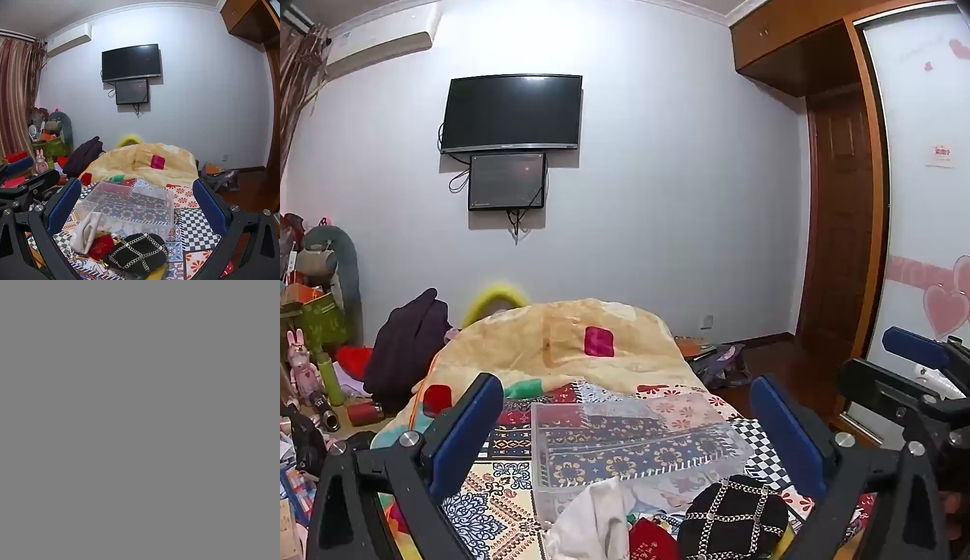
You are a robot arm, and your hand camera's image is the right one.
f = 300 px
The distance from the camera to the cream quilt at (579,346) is 0.79 m.
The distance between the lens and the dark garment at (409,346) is 0.67 m.
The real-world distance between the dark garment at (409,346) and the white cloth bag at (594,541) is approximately 0.77 m.
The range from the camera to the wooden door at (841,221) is 1.66 m.
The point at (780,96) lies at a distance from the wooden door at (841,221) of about 1.09 m.
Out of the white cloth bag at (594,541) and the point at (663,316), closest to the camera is the white cloth bag at (594,541).
